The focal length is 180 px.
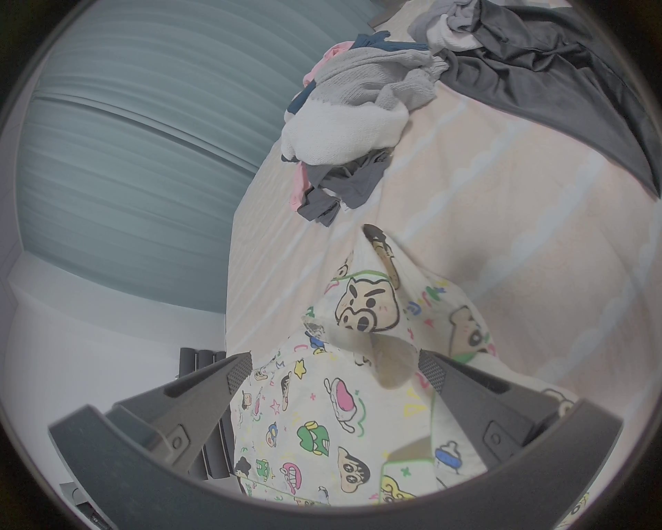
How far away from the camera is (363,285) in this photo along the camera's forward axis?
0.391 ft

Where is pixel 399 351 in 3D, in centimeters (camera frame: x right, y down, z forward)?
(4.9, 6.2, 11.6)

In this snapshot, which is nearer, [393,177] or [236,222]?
[393,177]

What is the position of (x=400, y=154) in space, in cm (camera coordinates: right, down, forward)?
(8.3, -13.3, 18.5)

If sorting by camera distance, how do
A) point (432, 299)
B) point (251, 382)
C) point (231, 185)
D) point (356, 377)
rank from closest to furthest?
point (432, 299)
point (356, 377)
point (251, 382)
point (231, 185)

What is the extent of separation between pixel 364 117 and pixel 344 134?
30 mm

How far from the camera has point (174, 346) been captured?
4.230 feet

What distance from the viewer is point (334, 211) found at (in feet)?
0.800

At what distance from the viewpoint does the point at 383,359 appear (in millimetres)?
121

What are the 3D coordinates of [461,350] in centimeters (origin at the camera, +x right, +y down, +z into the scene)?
(8.0, 5.2, 8.8)

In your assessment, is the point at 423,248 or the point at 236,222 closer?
the point at 423,248

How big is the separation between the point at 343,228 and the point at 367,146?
10.4cm

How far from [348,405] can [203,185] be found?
4.688 ft

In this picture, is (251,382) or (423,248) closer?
(423,248)

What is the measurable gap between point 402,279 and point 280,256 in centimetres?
25.8

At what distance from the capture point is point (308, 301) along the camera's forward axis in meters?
0.240

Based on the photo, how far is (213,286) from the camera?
1.645 meters

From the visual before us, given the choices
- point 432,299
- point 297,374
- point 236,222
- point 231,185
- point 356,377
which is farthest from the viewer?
point 231,185

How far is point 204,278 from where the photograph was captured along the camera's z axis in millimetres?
1539

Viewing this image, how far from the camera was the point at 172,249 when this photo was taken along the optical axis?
3.957 ft

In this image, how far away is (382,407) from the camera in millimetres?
111

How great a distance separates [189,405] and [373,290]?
0.362ft

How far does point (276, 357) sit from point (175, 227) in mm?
1503
